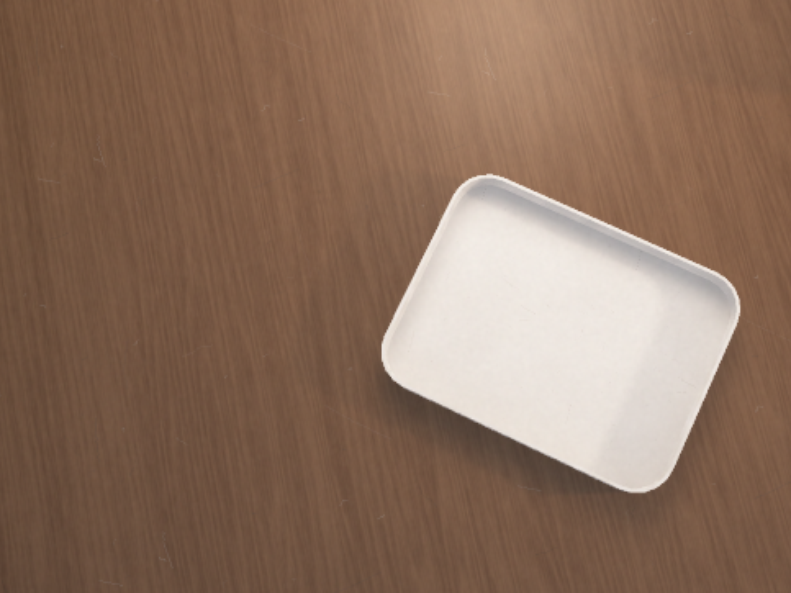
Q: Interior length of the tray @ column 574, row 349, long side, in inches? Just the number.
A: 7.7
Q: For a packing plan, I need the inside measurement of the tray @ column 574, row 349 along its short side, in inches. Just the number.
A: 5.8
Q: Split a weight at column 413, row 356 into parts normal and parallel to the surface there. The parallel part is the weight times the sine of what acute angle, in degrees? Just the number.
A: 0
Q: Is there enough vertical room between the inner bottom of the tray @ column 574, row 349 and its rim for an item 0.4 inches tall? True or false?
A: True.
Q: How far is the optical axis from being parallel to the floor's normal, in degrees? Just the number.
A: 13
